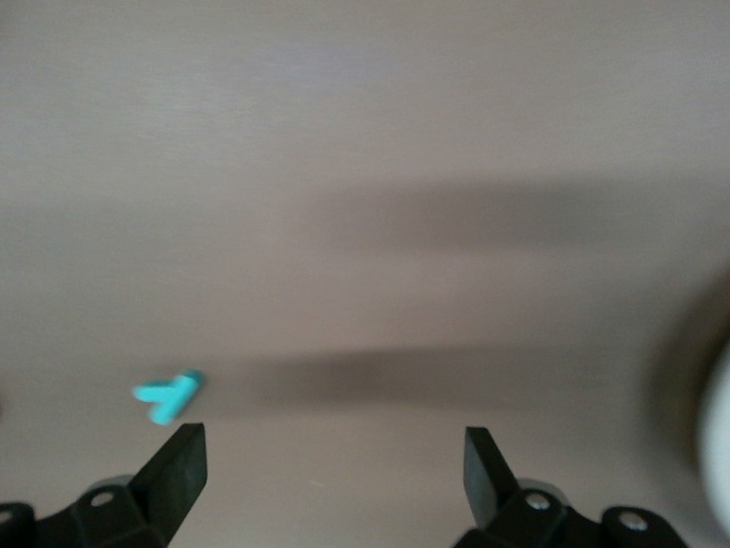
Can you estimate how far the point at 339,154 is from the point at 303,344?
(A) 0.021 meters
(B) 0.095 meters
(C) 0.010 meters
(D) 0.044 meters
(B) 0.095 meters
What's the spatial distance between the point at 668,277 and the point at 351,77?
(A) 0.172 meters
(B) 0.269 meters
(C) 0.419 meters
(A) 0.172 meters
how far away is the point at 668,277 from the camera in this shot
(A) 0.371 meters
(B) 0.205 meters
(B) 0.205 meters
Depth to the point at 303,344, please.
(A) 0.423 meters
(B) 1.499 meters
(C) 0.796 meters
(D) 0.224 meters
(D) 0.224 meters
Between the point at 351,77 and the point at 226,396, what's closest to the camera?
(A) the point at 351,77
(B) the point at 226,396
(A) the point at 351,77
